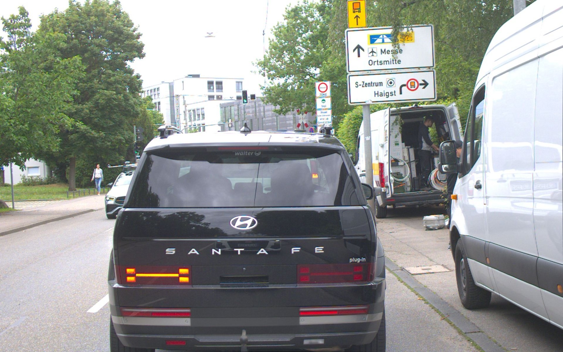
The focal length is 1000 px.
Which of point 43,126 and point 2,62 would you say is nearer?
point 2,62

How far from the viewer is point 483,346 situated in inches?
319

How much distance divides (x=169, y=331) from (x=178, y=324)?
0.07m

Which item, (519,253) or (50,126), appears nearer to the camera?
(519,253)

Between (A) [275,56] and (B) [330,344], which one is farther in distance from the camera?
(A) [275,56]

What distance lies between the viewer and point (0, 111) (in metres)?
32.5

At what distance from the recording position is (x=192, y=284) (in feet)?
20.2

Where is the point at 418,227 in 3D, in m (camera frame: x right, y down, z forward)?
(2.86, 1.12, 20.71)

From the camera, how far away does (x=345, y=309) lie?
6.13 m

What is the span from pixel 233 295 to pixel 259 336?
34 centimetres

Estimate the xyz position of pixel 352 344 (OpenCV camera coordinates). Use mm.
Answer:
(444, 1048, 6161)

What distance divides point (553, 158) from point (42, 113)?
99.9 feet

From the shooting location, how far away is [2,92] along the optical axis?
107ft

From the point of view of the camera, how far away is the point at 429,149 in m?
23.3

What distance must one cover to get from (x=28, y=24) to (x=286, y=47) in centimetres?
3052

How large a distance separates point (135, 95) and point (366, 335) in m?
54.3

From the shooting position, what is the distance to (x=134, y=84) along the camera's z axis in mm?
58861

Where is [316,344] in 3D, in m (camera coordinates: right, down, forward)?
(0.22, 1.03, 6.06)

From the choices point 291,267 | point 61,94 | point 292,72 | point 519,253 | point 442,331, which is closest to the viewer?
point 291,267

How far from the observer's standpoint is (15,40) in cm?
3500

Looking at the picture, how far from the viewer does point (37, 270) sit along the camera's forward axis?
48.0 ft

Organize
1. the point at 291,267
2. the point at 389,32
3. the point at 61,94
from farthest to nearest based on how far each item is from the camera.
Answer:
the point at 61,94 > the point at 389,32 > the point at 291,267

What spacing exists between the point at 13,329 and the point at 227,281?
12.5 ft
